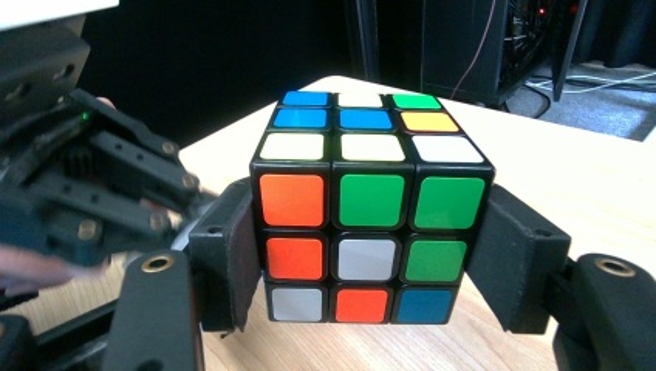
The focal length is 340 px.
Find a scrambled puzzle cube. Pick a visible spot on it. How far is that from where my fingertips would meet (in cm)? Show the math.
Where the fingertips would meet: pixel (353, 211), depth ≈ 11.2 cm
Scrambled puzzle cube: pixel (372, 173), depth ≈ 7.6 cm
Forward = object depth − fingertip depth = 7.6 − 11.2 = -3.6 cm
Right of the fingertips ≈ 0.1 cm
Down from the fingertips ≈ -1.1 cm
Total distance = √(forward² + right² + down²) = √((-3.6)² + 0.1² + (-1.1)²) = 3.8 cm
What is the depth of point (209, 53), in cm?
82.5
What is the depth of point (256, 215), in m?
0.083
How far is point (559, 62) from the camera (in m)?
1.430
